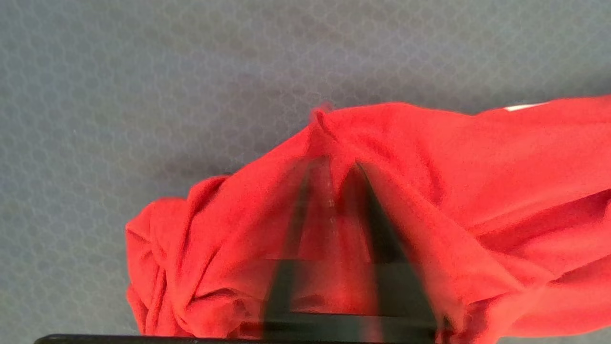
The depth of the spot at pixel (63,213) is 13.7 centimetres.
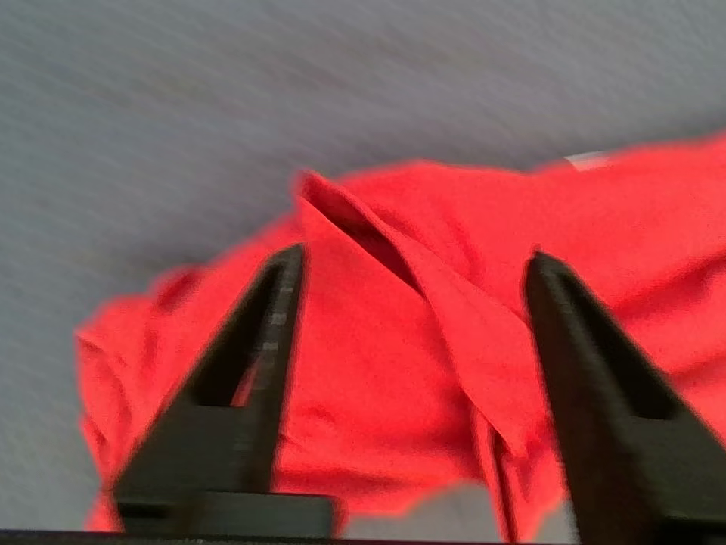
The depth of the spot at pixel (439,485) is 18.7 centimetres.
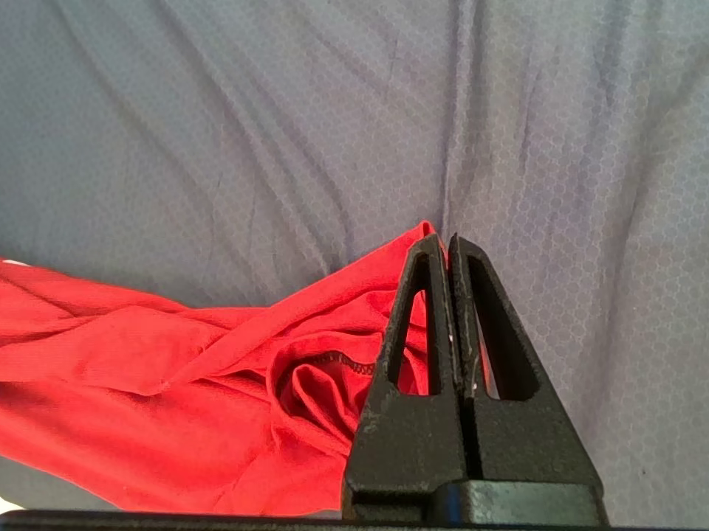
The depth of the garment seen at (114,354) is 34.4 centimetres.
